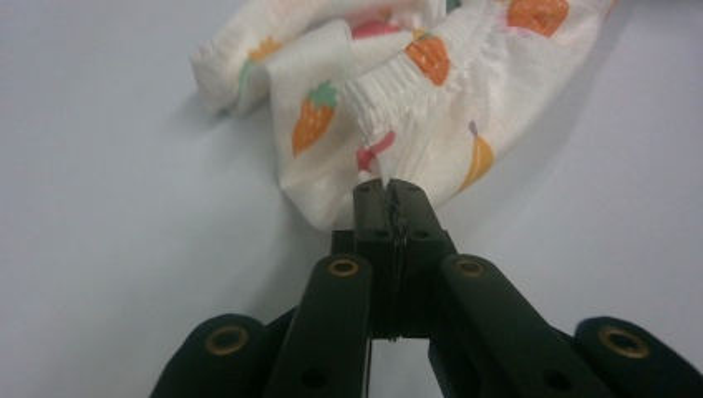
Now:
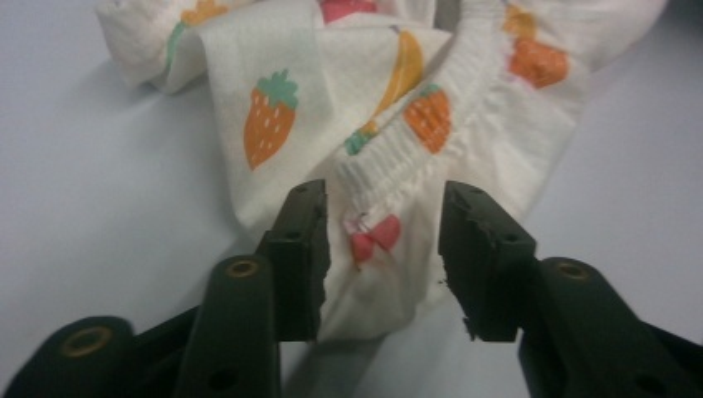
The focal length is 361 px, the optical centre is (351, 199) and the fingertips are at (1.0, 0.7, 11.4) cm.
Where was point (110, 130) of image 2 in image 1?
[196, 148]
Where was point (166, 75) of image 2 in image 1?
[238, 101]
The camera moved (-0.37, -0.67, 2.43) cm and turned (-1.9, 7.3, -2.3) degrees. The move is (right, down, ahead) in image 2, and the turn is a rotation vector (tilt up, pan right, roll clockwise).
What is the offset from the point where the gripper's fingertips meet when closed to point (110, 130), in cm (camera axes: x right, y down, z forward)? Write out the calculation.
Same point in image 1: (196, 148)
Lens distortion: small
Without the rotation = (196, 148) rotated by (1.9, -7.3, 2.3) degrees = (140, 124)
Parallax in x = 140 - 110 = 30 px
Pixels from centre = 140 - 351 = -211 px
Depth = (focal length · move right - pixels from centre · move ahead) / parallax = (361 · (-0.37) - (-211) · 2.43) / 30 = (-133.57 - (-512.73)) / 30 = 379.16 / 30 = 12.6 cm
Right of the camera = (x - centre x) · depth / focal length = (110 - 351) · 12.6 / 361 = -8.4 cm
Down from the camera = (y - centre y) · depth / focal length = (130 - 199) · 12.6 / 361 = -2.4 cm
Offset = (right, down, depth) - fingertips = (-8.4, -2.4, 12.6) - (1.0, 0.7, 11.4) = (-9.4, -3.1, 1.2) cm
Would closing now pinch that exact spot? no
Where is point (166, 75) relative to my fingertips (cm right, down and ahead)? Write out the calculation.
Same point in image 1: (238, 101)
Lens distortion: small
Without the rotation = (238, 101) rotated by (1.9, -7.3, 2.3) degrees = (188, 77)
Parallax in x = 188 - 166 = 22 px
Pixels from centre = 188 - 351 = -163 px
Depth = (focal length · move right - pixels from centre · move ahead) / parallax = (361 · (-0.37) - (-163) · 2.43) / 22 = (-133.57 - (-396.09)) / 22 = 262.52 / 22 = 11.9 cm
Right of the camera = (x - centre x) · depth / focal length = (166 - 351) · 11.9 / 361 = -6.1 cm
Down from the camera = (y - centre y) · depth / focal length = (75 - 199) · 11.9 / 361 = -4.1 cm
Offset = (right, down, depth) - fingertips = (-6.1, -4.1, 11.9) - (1.0, 0.7, 11.4) = (-7.1, -4.8, 0.5) cm
Would closing now pinch that exact spot? no
